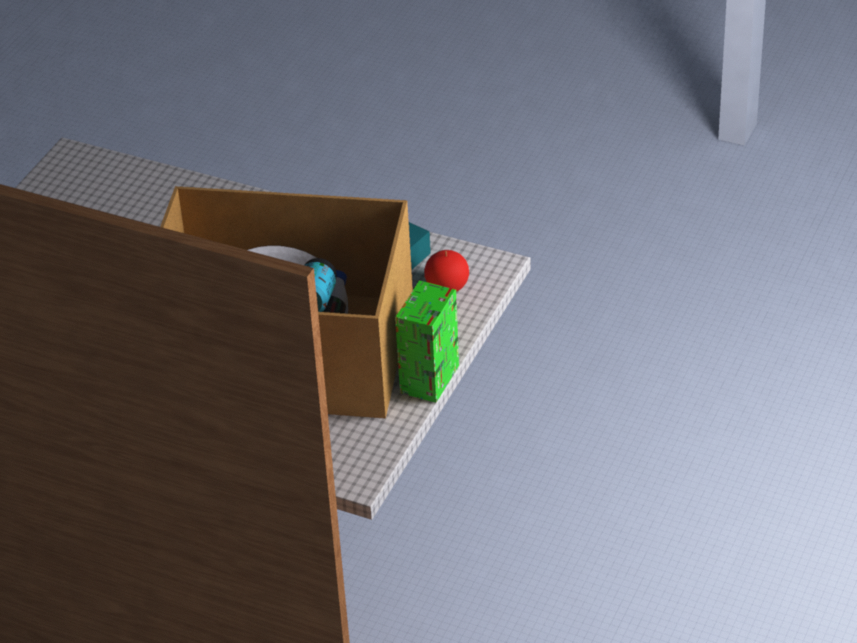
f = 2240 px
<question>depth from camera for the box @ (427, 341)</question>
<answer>11.9 feet.</answer>
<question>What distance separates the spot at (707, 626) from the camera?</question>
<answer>13.8 feet.</answer>
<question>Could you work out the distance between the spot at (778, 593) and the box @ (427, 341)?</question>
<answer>3.4 feet.</answer>
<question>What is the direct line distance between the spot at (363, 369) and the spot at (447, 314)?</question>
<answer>0.5 feet.</answer>
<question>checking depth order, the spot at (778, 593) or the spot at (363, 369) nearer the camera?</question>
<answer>The spot at (363, 369).</answer>
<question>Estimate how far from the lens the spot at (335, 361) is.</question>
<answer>11.8 feet.</answer>
